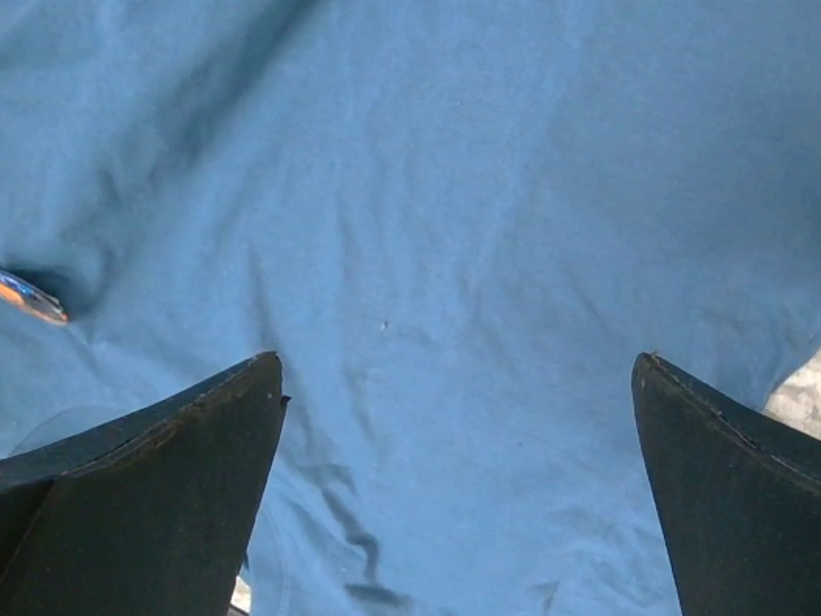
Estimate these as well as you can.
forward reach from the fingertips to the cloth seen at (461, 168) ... 4.8 in
